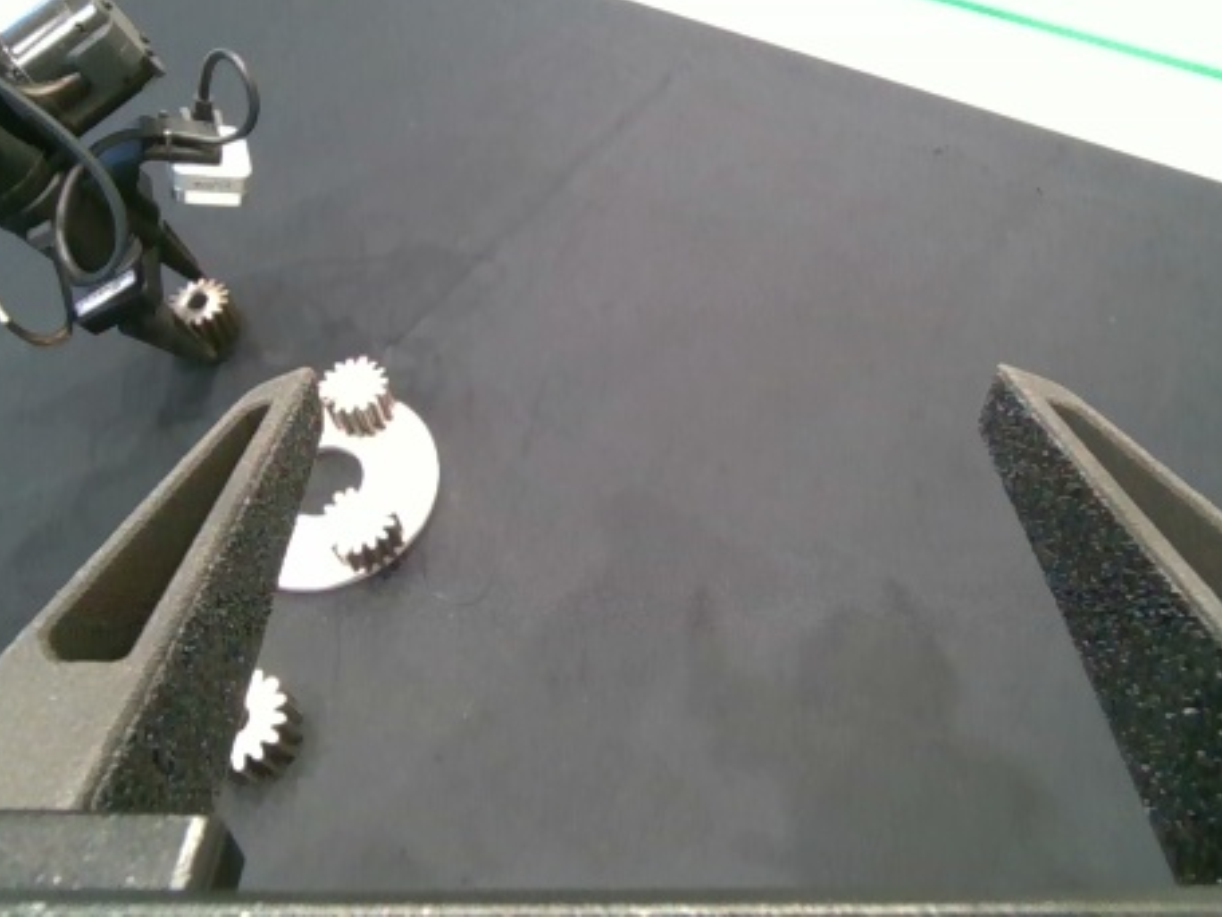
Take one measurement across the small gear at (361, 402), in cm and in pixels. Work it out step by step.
True span ≈ 4.8 cm
Opposite edges: (342, 364), (377, 433)
Span in pixels = sqrt((377 - 342)^2 + (433 - 364)^2) = 77 px
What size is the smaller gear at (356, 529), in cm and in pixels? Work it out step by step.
True span ≈ 4.5 cm
Opposite edges: (324, 510), (395, 554)
Span in pixels = sqrt((395 - 324)^2 + (554 - 510)^2) = 84 px
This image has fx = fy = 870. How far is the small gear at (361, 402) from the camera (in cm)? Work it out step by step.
Depth = focal length * true span / span in pixels = 870 * 4.8 / 77 = 54.2 cm
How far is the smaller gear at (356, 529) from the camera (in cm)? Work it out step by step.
Depth = focal length * true span / span in pixels = 870 * 4.5 / 84 = 46.6 cm
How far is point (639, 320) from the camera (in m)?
0.590
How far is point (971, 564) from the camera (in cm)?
48.1
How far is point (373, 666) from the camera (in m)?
0.466
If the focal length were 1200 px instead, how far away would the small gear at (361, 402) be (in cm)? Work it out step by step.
Depth = focal length * true span / span in pixels = 1200 * 4.8 / 77 = 74.8 cm
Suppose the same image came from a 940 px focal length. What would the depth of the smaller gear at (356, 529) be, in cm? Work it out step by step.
Depth = focal length * true span / span in pixels = 940 * 4.5 / 84 = 50.4 cm
